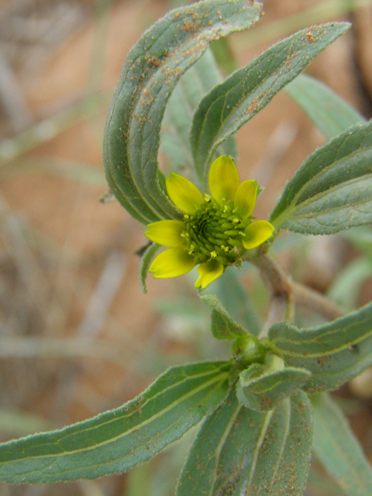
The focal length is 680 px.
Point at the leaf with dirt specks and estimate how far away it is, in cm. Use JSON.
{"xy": [250, 452], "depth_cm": 8.0}
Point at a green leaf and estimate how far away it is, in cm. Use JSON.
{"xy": [253, 89], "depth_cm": 7.8}
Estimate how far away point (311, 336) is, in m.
0.07
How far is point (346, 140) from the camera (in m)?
0.08
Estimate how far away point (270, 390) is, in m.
0.07
